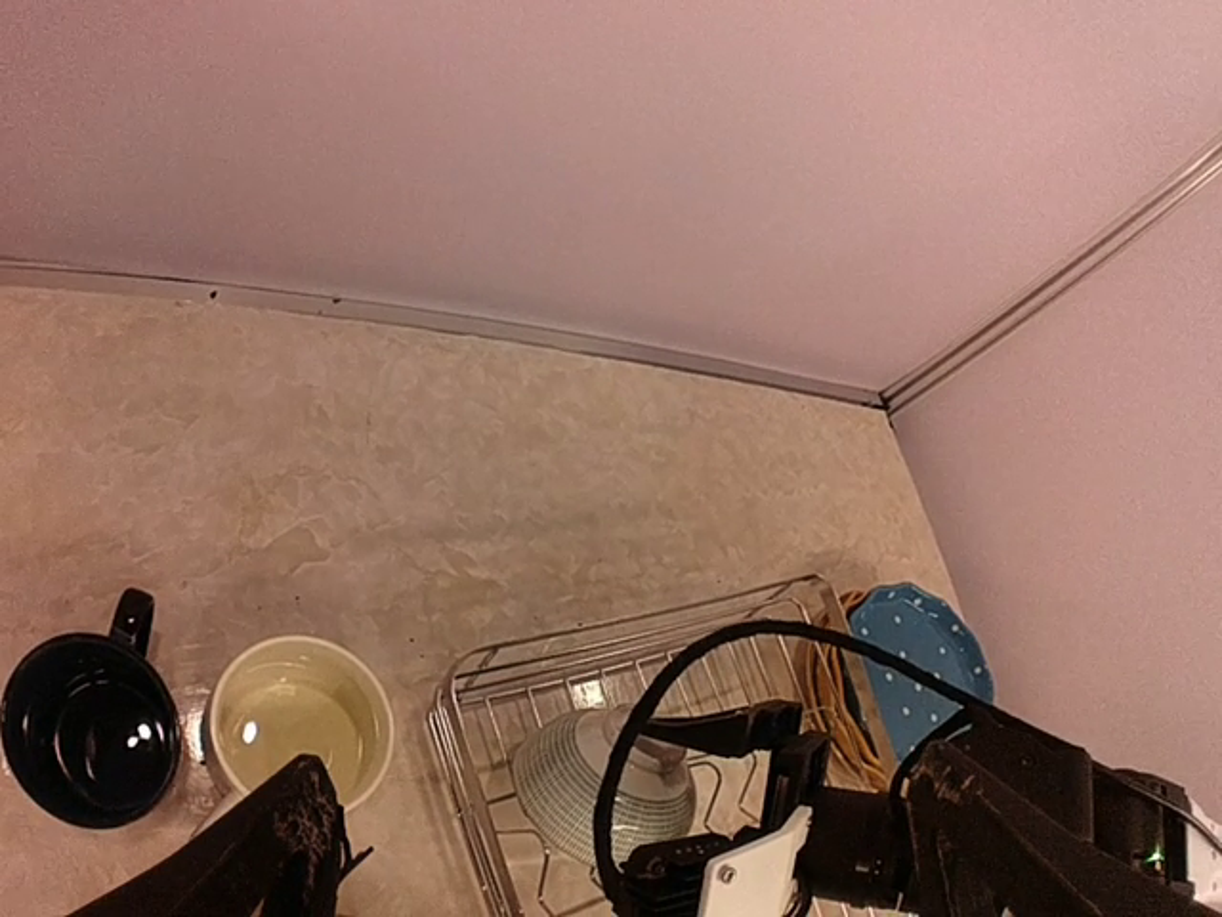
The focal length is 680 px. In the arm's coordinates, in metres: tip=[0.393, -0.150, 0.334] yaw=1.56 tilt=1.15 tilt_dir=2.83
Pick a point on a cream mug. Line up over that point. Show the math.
Cream mug: at (294, 696)
Where the gripper would land: (313, 827)
Gap right in the image ~ -0.022 m
Gap up in the image ~ 0.073 m
Image right, in the arm's axes = (cos(yaw), sin(yaw)) = (cos(1.56), sin(1.56)) = (0.011, 1.000)
Image up, in the arm's axes = (-sin(yaw), cos(yaw)) = (-1.000, 0.011)
Move = gap right * image right + gap up * image up = -0.022 * (0.011, 1.000) + 0.073 * (-1.000, 0.011) = (-0.073, -0.021) m
Target = tip + move = (0.393, -0.150) + (-0.073, -0.021) = (0.320, -0.171) m
Length of the move = sqrt((-0.073)**2 + (-0.021)**2) = 0.076 m
Already lined up (within 0.02 m)? 0.076 >= 0.02, so no
